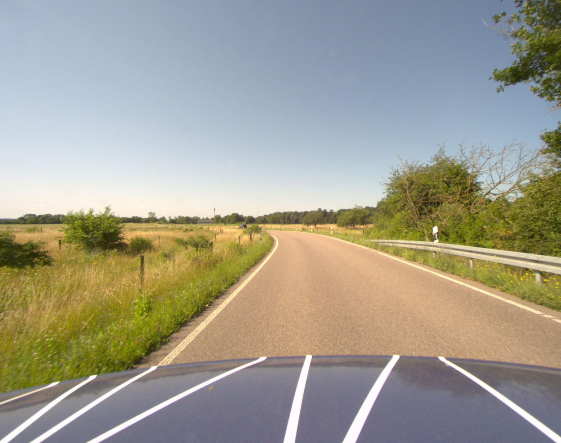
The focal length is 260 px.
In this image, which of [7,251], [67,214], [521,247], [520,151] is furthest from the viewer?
[67,214]

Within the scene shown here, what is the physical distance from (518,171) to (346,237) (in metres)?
14.7

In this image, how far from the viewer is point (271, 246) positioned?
18559 mm

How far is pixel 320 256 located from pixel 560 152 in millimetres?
9215

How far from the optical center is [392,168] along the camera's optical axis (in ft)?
55.7

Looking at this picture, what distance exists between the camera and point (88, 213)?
20.8 metres

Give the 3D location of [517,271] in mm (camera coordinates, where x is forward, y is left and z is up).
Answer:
(4807, -4954, -1046)

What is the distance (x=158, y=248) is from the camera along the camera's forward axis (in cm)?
2313

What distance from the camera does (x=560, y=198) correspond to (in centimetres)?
634

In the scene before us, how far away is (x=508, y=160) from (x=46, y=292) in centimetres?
1977

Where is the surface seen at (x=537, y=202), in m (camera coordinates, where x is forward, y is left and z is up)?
(6.55, -7.35, 0.53)

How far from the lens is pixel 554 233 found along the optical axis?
20.3ft

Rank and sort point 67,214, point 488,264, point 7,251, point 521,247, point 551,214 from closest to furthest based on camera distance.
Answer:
1. point 488,264
2. point 551,214
3. point 521,247
4. point 7,251
5. point 67,214

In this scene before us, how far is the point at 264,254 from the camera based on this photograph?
13509mm

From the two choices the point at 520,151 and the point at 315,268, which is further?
the point at 520,151

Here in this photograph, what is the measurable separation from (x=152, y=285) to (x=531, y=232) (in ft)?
35.6

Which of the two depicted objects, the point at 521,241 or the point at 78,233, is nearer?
the point at 521,241

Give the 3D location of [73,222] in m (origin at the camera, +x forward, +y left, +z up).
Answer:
(19.83, 14.14, -0.10)

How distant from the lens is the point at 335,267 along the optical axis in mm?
9417

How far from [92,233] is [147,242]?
373 cm

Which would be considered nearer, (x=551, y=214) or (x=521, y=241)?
(x=551, y=214)

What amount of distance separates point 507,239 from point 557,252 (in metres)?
1.80

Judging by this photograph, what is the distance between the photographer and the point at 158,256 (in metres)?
19.9
